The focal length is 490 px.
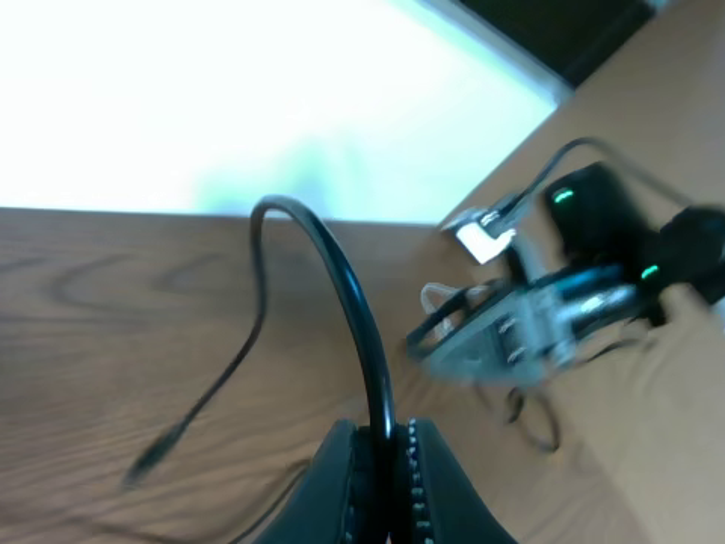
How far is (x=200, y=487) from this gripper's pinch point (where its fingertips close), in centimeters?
41.9

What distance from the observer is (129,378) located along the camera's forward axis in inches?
18.63

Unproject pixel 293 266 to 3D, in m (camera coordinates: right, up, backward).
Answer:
(-0.099, 0.008, -0.723)

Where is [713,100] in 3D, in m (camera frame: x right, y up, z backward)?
(0.577, 0.282, -0.773)

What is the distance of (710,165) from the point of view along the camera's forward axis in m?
0.78

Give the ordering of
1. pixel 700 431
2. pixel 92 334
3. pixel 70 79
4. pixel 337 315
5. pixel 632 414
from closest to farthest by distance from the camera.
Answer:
pixel 70 79, pixel 92 334, pixel 337 315, pixel 700 431, pixel 632 414

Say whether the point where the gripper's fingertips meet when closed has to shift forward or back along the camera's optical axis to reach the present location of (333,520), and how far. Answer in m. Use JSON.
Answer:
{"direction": "back", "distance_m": 0.035}

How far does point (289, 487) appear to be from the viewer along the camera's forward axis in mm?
504

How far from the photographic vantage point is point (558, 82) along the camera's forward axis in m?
0.86

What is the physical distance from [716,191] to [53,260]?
0.94 meters

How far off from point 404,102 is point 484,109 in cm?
19.1

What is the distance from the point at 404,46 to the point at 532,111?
40.0 centimetres

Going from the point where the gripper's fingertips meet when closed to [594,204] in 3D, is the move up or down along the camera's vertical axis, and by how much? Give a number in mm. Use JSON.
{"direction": "up", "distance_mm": 87}

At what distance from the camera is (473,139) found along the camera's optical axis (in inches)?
34.72

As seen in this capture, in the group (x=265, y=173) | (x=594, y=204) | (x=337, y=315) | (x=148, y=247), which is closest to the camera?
(x=594, y=204)

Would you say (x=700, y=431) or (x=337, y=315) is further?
(x=700, y=431)

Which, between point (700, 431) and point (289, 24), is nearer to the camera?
point (289, 24)

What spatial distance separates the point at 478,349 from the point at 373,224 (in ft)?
2.09

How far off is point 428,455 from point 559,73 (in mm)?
908

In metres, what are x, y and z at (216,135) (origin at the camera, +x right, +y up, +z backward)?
(-0.166, 0.157, -0.569)

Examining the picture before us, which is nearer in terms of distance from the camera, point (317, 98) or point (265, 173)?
point (317, 98)

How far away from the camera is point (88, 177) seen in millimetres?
527

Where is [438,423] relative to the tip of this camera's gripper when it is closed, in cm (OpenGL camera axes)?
(10.7, -18.6, -61.1)

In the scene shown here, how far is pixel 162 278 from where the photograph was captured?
0.57 meters

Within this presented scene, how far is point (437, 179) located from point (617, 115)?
344mm

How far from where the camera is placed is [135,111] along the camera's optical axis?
0.49 m

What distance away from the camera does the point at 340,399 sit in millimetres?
620
